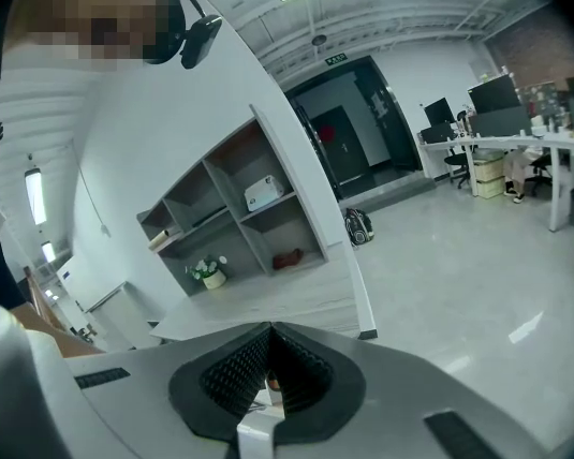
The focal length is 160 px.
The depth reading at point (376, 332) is 82.9 cm.
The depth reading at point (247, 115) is 57.4 cm.
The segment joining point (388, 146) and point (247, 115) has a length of 369.5 cm.
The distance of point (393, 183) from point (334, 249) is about 273.8 cm.
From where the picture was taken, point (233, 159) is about 64.1 cm away.
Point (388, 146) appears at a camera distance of 306.9 cm.
